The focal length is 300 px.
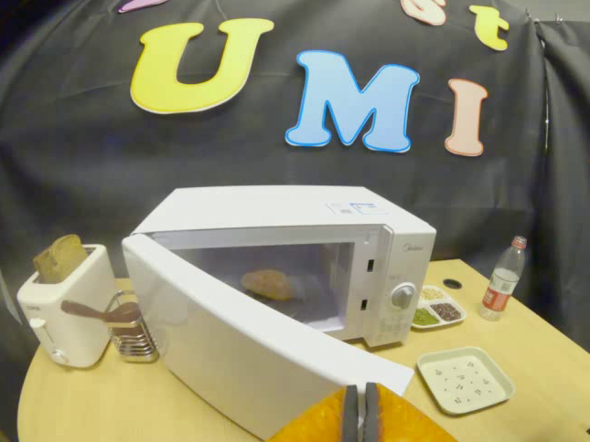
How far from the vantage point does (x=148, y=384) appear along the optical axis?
0.378m

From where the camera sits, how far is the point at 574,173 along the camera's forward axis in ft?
2.197

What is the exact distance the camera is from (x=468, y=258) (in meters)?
0.933

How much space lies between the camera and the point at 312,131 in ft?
2.406

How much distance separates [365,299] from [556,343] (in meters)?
0.523

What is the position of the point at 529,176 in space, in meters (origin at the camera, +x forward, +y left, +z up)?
(0.862, -0.886, 0.237)

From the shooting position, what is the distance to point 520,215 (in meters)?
0.886

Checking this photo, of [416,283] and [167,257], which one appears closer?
[167,257]

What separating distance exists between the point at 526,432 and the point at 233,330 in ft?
1.570

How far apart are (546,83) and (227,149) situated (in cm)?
120.9

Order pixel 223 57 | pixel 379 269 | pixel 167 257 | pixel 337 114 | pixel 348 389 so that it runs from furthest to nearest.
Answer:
pixel 337 114, pixel 223 57, pixel 379 269, pixel 167 257, pixel 348 389

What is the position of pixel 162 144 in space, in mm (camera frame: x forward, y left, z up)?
(642, 330, 215)

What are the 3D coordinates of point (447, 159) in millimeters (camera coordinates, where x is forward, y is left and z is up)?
(822, -470, 239)

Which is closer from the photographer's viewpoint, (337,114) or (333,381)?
(333,381)

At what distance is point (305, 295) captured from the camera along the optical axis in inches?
23.17

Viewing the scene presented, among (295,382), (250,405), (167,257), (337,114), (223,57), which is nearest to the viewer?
(295,382)

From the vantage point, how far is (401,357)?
466 mm

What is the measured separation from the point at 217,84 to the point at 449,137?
70.1 cm

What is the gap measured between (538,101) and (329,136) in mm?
883

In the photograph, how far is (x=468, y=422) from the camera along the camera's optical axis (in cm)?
28.3

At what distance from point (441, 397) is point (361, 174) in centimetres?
65.4

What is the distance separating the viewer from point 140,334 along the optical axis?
1.380 feet
